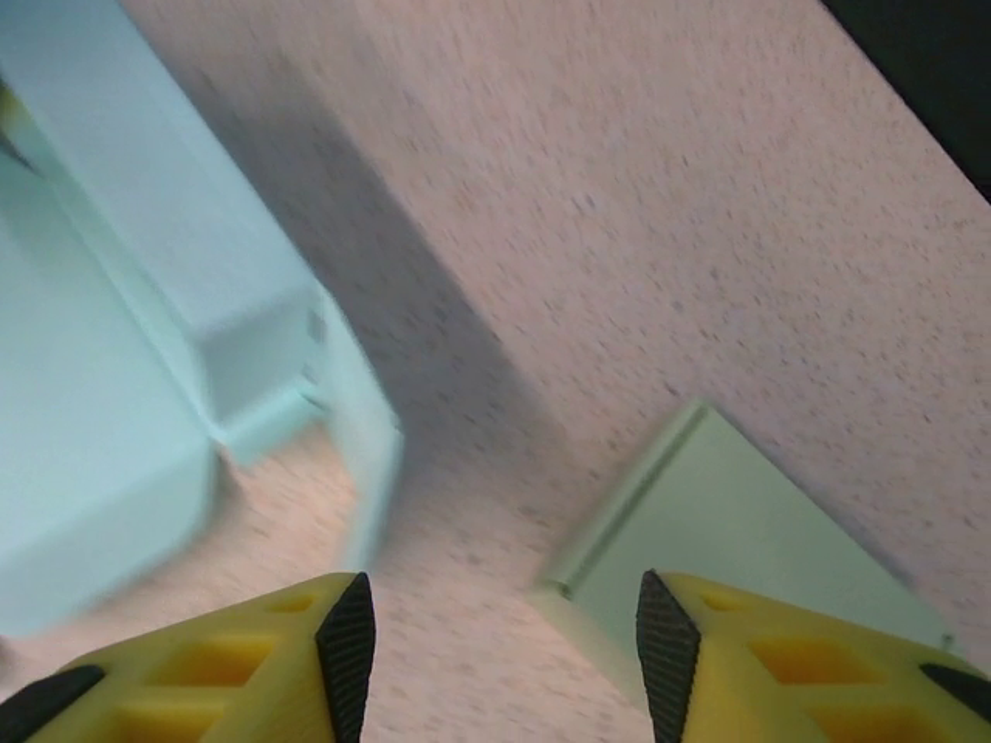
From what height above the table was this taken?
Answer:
approximately 10.4 in
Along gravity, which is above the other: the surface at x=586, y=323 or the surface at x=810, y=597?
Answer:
the surface at x=810, y=597
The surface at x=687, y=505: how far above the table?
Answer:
approximately 1.6 in
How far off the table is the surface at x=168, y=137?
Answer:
approximately 4.0 in
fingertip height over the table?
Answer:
approximately 6.6 in
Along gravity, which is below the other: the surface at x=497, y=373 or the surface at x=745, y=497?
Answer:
the surface at x=497, y=373
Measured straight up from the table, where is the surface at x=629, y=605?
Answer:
approximately 1.6 in
